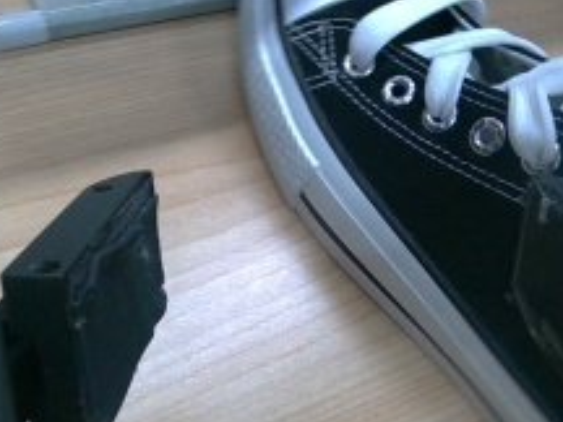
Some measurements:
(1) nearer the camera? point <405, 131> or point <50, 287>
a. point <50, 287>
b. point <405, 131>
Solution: a.
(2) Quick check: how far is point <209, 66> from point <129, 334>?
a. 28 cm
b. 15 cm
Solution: b.
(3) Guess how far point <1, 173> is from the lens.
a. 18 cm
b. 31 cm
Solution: a.
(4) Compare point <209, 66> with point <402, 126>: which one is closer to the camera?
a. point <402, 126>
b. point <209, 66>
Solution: a.
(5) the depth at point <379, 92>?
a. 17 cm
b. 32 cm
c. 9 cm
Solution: a.
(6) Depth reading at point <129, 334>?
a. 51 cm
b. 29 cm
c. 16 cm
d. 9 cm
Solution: d.
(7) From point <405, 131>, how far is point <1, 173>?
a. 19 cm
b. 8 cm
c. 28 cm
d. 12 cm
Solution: d.
